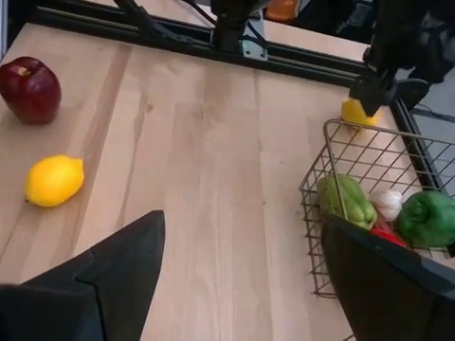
If this image were projected onto a see-through screen, is the red apple near (27, 80) on the right or left for viewers on the projector's side?

Left.

Sharing only one half of the picture, right or left, which half would mostly show the red apple near (27, 80)?

Left.

